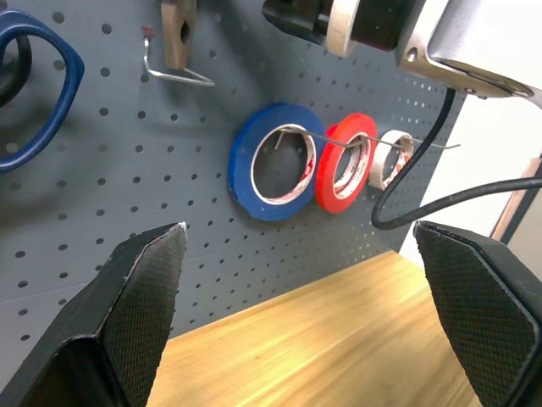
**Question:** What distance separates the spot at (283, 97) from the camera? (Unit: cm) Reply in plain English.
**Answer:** Depth: 29.4 cm.

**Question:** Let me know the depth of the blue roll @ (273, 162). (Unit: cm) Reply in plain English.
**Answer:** Roughly 32.2 cm from the viewpoint.

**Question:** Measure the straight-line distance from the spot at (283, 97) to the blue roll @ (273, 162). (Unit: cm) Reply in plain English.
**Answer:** Straight line: 6.2 cm.

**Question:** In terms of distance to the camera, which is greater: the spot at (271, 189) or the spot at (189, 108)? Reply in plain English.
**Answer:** The spot at (271, 189) is deeper.

